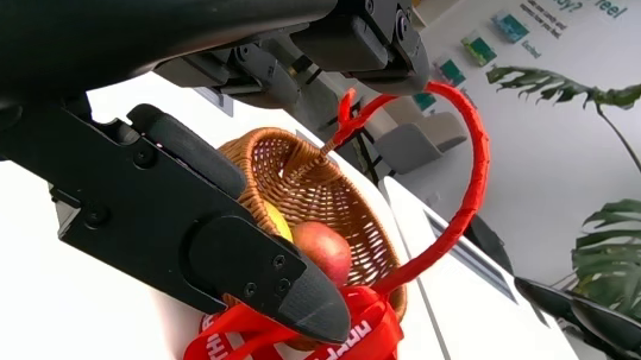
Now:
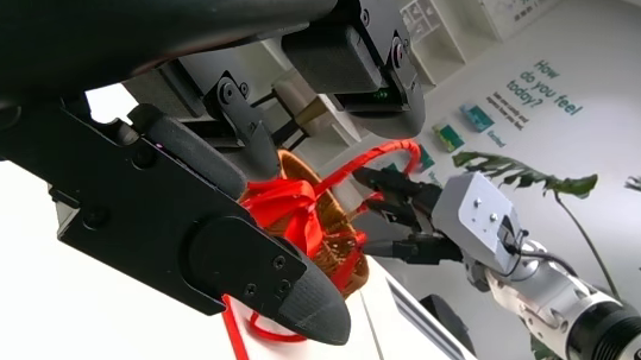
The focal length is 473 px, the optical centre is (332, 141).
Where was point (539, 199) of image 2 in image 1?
[579, 112]
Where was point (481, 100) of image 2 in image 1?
[514, 8]
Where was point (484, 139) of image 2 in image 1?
[518, 50]
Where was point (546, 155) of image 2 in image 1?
[584, 63]
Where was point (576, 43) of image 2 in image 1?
out of view
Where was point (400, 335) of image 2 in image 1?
[443, 272]
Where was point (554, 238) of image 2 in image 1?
[593, 150]
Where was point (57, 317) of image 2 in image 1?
[75, 332]
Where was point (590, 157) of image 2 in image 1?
[634, 63]
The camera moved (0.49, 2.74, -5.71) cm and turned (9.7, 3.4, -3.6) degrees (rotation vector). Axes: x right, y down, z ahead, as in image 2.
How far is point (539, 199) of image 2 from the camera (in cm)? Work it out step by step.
Match in image 1: (579, 112)
Lens distortion: small
Corrected for the turn = (579, 112) rotated by (-9.7, -3.4, 3.6) degrees = (545, 206)
Disparity in y = 206 - 199 = 7 px, too small to triangulate
Depth ≈ 305.8 cm
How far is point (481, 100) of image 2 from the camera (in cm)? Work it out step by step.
Match in image 1: (514, 8)
Lens distortion: small
Corrected for the turn = (514, 8) rotated by (-9.7, -3.4, 3.6) degrees = (483, 103)
Disparity in y = 103 - 100 = 3 px, too small to triangulate
Depth ≈ 388.5 cm
